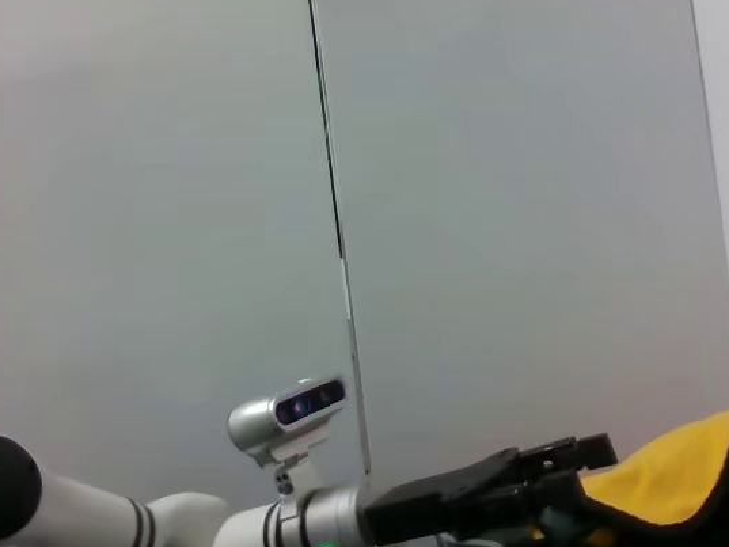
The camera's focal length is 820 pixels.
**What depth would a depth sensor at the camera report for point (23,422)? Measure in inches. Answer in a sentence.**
Its depth is about 30.2 inches.

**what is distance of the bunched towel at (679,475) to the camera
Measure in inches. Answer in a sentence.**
Its depth is about 22.3 inches.

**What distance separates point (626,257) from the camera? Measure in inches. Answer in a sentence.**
Its depth is about 35.0 inches.

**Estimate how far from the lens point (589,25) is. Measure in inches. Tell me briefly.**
Depth: 35.0 inches.

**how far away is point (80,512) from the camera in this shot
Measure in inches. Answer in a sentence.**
That's 20.5 inches.

